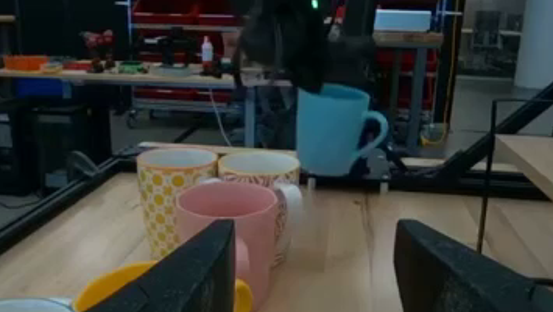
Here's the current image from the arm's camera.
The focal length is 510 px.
Relative to the camera, the surface at [2, 170] sits at a depth of 3.46 m.
Relative to the surface at [298, 50], the surface at [256, 109] is further back by 3.02 m.
Of the surface at [42, 21] and the surface at [173, 53], the one sitting further away is the surface at [42, 21].
In terms of distance to the camera, between the surface at [173, 280] and the surface at [206, 206] the larger belongs to the surface at [206, 206].
The surface at [256, 109] lies at a distance from the surface at [206, 206] of about 3.13 m.
